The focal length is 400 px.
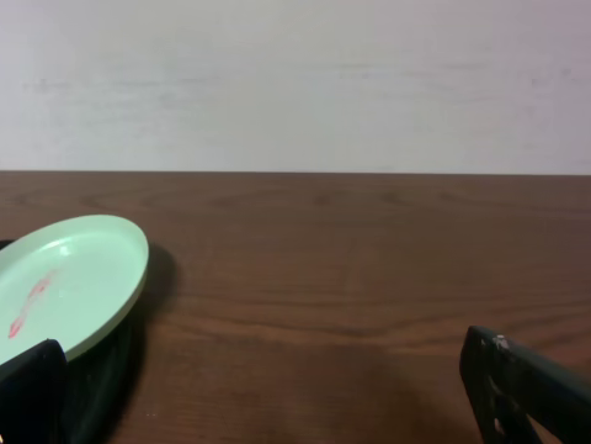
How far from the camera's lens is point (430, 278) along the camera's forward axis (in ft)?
1.32

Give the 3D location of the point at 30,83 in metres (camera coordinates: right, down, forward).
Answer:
(-0.403, -0.211, 0.563)

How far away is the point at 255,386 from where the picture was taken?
11.33 inches

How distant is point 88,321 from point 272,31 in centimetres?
42.0

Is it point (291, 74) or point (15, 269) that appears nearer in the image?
point (15, 269)

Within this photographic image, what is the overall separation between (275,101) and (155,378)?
410mm

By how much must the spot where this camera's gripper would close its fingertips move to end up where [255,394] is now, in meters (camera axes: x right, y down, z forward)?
(-0.018, 0.088, 0.188)

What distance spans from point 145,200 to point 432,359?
40.9 centimetres

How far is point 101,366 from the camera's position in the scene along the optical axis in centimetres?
28.4

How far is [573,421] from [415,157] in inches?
22.40

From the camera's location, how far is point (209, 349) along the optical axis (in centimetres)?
31.6

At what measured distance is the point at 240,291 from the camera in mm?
379

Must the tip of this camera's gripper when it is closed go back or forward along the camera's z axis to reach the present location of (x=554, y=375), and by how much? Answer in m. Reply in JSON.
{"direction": "back", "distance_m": 0.021}

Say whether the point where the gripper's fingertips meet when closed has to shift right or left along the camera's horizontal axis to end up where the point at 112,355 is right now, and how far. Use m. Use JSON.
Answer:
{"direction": "left", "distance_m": 0.129}

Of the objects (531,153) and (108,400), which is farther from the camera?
(531,153)

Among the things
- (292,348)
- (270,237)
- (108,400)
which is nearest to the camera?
(108,400)

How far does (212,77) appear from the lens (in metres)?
0.55

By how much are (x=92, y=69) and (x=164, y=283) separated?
36.6 centimetres

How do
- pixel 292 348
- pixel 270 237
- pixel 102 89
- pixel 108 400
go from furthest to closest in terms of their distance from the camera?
1. pixel 102 89
2. pixel 270 237
3. pixel 292 348
4. pixel 108 400

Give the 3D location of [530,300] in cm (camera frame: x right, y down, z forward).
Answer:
(20.7, 7.0, 37.7)

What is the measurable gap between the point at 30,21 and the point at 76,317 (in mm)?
460

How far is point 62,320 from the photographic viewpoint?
31.2 cm

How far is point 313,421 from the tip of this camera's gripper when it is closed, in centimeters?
19.9

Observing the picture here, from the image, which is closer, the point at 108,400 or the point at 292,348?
the point at 108,400

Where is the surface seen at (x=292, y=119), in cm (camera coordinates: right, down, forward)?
(-0.6, -14.9, 58.3)

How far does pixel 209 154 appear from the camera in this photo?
61.2 cm

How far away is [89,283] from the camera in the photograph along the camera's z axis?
0.35m
